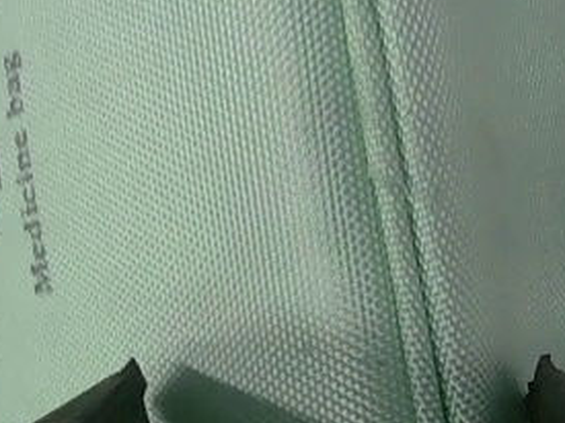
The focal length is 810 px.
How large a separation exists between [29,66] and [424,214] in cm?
9.7

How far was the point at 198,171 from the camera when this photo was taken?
0.486 ft

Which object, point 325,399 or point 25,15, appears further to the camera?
point 25,15

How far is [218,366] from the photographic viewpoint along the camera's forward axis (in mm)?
146

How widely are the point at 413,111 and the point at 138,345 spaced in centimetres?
7.2

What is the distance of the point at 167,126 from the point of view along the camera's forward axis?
6.02 inches

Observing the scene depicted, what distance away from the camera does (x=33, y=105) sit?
17.9 cm

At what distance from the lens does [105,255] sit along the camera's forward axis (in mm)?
165

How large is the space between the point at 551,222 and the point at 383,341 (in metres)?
0.05

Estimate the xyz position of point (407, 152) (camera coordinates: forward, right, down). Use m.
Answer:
(0.127, 0.020, -0.009)

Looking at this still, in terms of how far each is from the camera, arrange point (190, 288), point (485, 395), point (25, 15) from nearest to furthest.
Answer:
point (485, 395) → point (190, 288) → point (25, 15)

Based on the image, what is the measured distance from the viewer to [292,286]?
0.14 m

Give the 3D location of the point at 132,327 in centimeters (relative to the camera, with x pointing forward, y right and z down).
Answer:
(16.1, -2.9, 2.3)

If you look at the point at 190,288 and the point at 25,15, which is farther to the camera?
the point at 25,15

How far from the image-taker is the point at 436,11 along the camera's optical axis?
0.13 m

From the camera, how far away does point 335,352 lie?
0.13 m

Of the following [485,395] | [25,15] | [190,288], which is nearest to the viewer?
[485,395]

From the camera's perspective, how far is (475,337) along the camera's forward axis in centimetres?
12.6

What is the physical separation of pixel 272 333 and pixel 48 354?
2.59 inches

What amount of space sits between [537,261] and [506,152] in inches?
0.84

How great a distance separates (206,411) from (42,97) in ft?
0.25

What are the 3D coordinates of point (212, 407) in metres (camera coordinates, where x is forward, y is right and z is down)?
(0.147, -0.013, 0.036)
